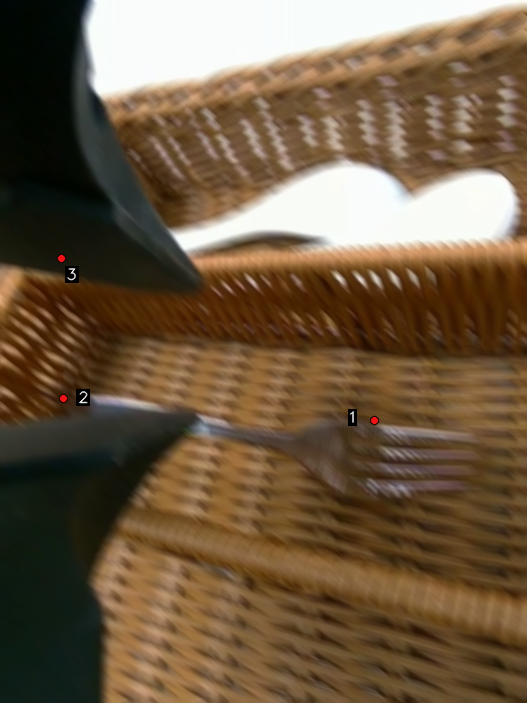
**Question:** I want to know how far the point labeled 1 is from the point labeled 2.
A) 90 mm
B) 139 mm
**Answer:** B)

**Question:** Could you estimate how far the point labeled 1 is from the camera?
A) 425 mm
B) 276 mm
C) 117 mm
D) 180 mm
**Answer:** D)

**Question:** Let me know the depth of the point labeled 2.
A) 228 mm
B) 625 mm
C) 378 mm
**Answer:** A)

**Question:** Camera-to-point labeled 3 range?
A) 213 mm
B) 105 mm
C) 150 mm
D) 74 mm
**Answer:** B)

